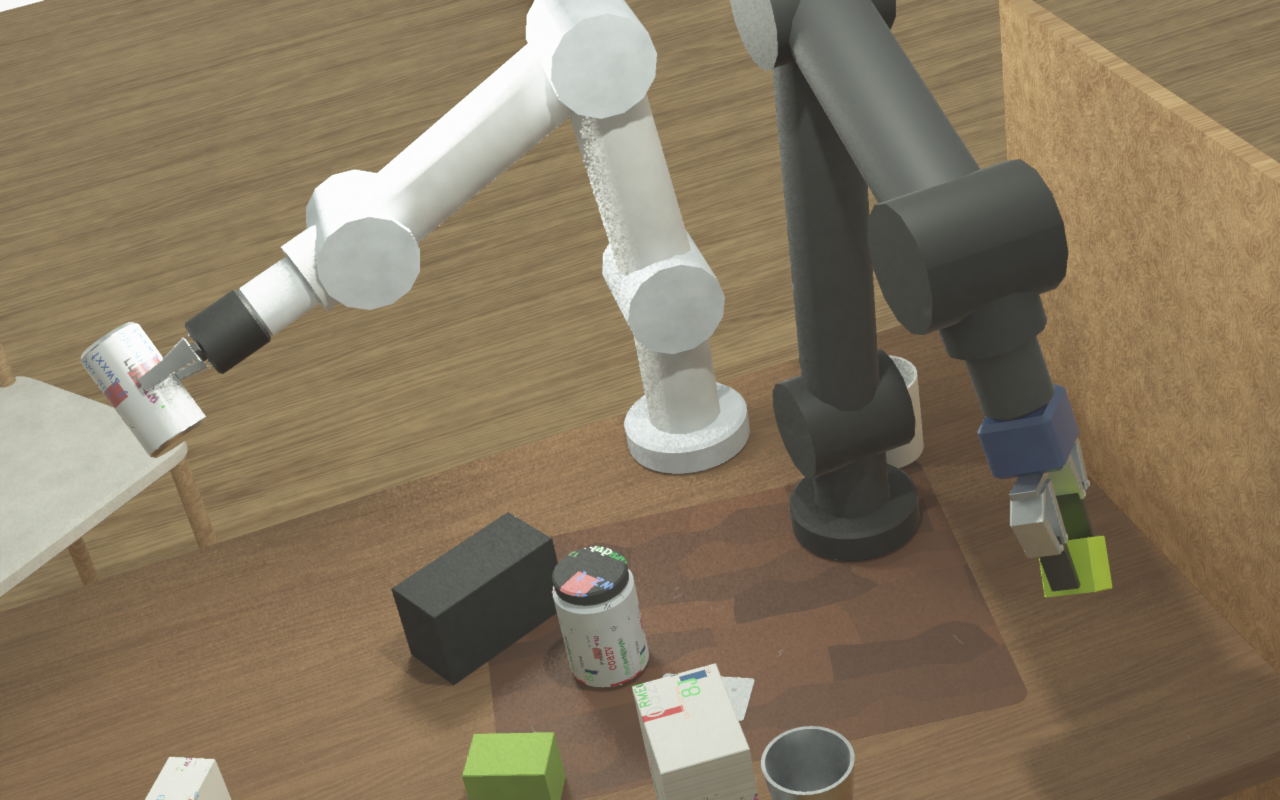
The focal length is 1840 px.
The estimated depth of the block near (x=514, y=767) from the camera is 5 feet.
Measured in 3D, the distance from the surface at (x=234, y=475) to the surface at (x=572, y=645) is 6 feet.
From the lens, the can near (x=138, y=407) is about 6 feet away.
In camera coordinates, the surface at (x=894, y=200) has a depth of 4 feet.
Seen from the camera, the surface at (x=796, y=368) lies at a depth of 7 feet.
In camera coordinates, the jar near (x=599, y=617) has a depth of 5 feet.
